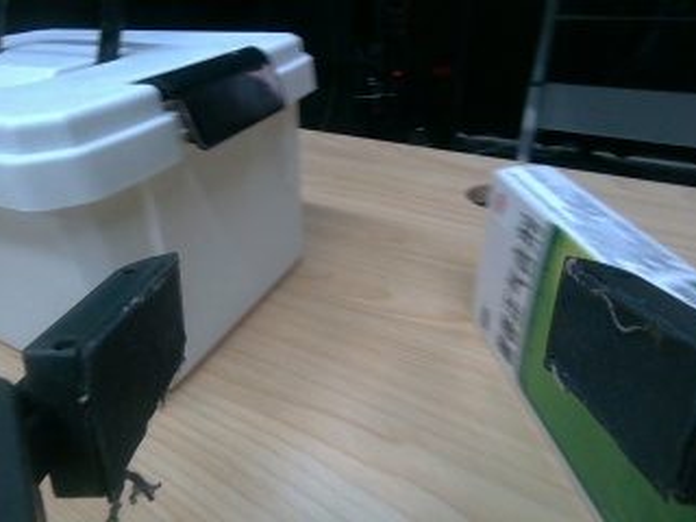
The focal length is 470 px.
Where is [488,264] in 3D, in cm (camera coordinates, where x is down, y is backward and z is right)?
(0.2, -24.5, 7.1)

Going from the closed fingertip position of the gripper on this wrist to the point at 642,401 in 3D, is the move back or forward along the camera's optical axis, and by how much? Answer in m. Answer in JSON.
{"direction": "back", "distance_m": 0.037}

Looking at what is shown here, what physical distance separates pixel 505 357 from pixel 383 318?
7.1 centimetres

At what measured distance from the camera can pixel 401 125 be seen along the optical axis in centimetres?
176.2

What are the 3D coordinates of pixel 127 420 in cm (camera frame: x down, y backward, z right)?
(2.5, -7.1, -3.5)

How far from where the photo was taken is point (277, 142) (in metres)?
0.254

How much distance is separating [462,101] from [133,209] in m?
1.611

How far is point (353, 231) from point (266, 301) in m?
0.101

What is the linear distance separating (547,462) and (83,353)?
0.647ft

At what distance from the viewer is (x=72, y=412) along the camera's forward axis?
6.2cm

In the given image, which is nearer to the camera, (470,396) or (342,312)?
(470,396)

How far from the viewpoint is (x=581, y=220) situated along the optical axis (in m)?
0.182

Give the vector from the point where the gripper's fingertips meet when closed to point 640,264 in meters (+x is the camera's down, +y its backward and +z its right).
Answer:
(-0.008, -0.044, 0.092)

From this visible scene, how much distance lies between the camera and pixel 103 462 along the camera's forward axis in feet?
0.212

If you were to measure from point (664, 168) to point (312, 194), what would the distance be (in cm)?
149.7

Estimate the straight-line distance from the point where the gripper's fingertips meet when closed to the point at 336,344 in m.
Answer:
0.152

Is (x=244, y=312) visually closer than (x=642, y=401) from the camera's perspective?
No

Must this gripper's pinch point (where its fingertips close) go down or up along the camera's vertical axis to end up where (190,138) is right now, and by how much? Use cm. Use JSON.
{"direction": "up", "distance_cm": 5.8}

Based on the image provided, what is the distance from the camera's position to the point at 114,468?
67 millimetres

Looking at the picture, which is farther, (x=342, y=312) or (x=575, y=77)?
(x=575, y=77)

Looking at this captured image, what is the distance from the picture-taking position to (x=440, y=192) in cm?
41.6

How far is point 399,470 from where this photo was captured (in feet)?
0.647

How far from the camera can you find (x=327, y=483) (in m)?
0.192

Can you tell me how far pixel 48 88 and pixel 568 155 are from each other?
167.2 cm

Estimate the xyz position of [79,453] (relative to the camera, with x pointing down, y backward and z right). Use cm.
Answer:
(2.7, -6.4, -3.8)

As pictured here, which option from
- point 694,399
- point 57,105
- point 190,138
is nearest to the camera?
point 694,399

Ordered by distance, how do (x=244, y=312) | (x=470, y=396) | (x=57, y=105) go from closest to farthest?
(x=57, y=105) → (x=470, y=396) → (x=244, y=312)
